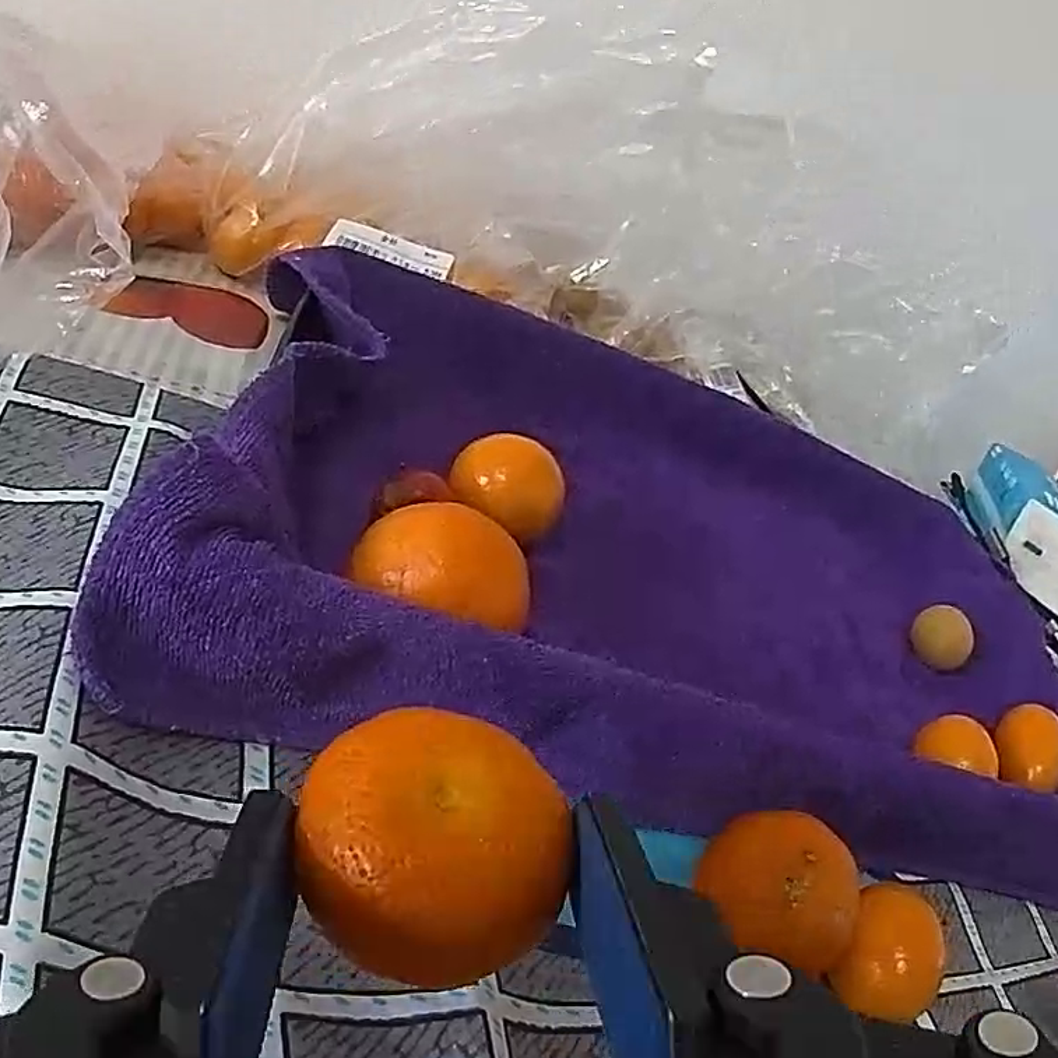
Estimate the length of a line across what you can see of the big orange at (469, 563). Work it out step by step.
Physical size ~ 3.7 cm
Edge pixels: (366, 531), (529, 582)
Size in the image = sqrt((529 - 366)**2 + (582 - 531)**2) = 171 px
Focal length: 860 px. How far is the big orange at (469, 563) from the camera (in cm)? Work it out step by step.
Depth = focal length * physical size / size in the image = 860 * 3.7 / 171 = 18.6 cm
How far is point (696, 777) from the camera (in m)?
0.18
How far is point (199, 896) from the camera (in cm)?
9.0
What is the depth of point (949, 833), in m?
0.21
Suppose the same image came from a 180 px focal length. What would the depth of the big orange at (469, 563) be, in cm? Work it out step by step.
Depth = focal length * physical size / size in the image = 180 * 3.7 / 171 = 3.9 cm
